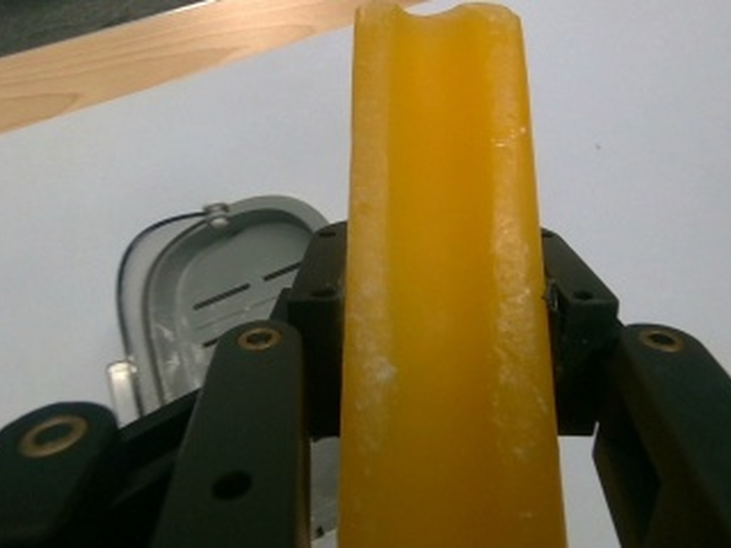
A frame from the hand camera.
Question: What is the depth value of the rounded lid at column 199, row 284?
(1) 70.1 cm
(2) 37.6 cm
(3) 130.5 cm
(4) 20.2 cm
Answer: 4

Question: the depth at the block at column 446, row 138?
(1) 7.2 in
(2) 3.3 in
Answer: 2

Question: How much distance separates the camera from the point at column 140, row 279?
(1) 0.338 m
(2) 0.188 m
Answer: 2

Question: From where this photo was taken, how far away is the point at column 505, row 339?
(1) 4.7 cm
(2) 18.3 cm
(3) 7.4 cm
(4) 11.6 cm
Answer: 3

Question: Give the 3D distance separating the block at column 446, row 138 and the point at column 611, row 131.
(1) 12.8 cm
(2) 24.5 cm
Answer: 2

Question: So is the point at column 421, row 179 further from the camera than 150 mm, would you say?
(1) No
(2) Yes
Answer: 1

